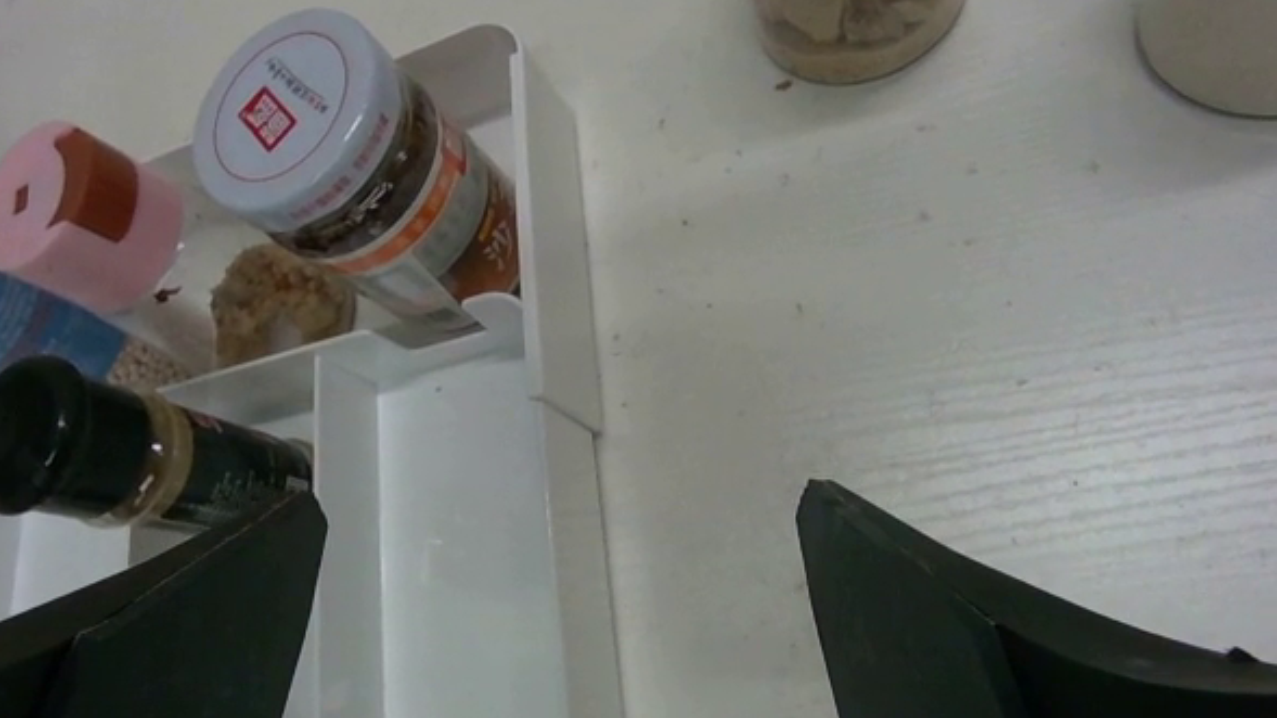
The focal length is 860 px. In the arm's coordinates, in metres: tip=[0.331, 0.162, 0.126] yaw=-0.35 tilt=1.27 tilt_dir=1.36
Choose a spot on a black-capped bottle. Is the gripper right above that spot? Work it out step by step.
Black-capped bottle: at (53, 437)
Spot straight below the gripper: (725, 585)
Offset right in the picture ≈ -0.132 m
Offset up in the picture ≈ 0.029 m
Picture right, in the arm's axes = (cos(yaw), sin(yaw)) = (cos(-0.35), sin(-0.35)) = (0.939, -0.343)
Picture up, in the arm's axes = (-sin(yaw), cos(yaw)) = (0.343, 0.939)
Move = offset right * picture right + offset up * picture up = -0.132 * (0.939, -0.343) + 0.029 * (0.343, 0.939) = (-0.114, 0.073) m
Target = tip + move = (0.331, 0.162) + (-0.114, 0.073) = (0.217, 0.235) m
Length of the move = sqrt((-0.114)^2 + 0.073^2) = 0.135 m
Lined up (within 0.02 m)? 0.135 >= 0.02, so no
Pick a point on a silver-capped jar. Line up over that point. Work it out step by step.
Silver-capped jar: at (304, 109)
Spot straight below the gripper: (725, 585)
Offset right in the picture ≈ -0.074 m
Offset up in the picture ≈ 0.112 m
Picture right, in the arm's axes = (cos(yaw), sin(yaw)) = (cos(-0.35), sin(-0.35)) = (0.939, -0.343)
Picture up, in the arm's axes = (-sin(yaw), cos(yaw)) = (0.343, 0.939)
Move = offset right * picture right + offset up * picture up = -0.074 * (0.939, -0.343) + 0.112 * (0.343, 0.939) = (-0.031, 0.131) m
Target = tip + move = (0.331, 0.162) + (-0.031, 0.131) = (0.300, 0.293) m
Length of the move = sqrt((-0.031)^2 + 0.131^2) = 0.135 m
Lined up to begin with (within 0.02 m)? 0.135 >= 0.02, so no
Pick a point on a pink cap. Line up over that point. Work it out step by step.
Pink cap: at (74, 202)
Spot straight below the gripper: (725, 585)
Offset right in the picture ≈ -0.141 m
Offset up in the picture ≈ 0.097 m
Picture right, in the arm's axes = (cos(yaw), sin(yaw)) = (cos(-0.35), sin(-0.35)) = (0.939, -0.343)
Picture up, in the arm's axes = (-sin(yaw), cos(yaw)) = (0.343, 0.939)
Move = offset right * picture right + offset up * picture up = -0.141 * (0.939, -0.343) + 0.097 * (0.343, 0.939) = (-0.099, 0.139) m
Target = tip + move = (0.331, 0.162) + (-0.099, 0.139) = (0.232, 0.301) m
Length of the move = sqrt((-0.099)^2 + 0.139^2) = 0.171 m
Lined up to begin with (within 0.02 m)? 0.171 >= 0.02, so no
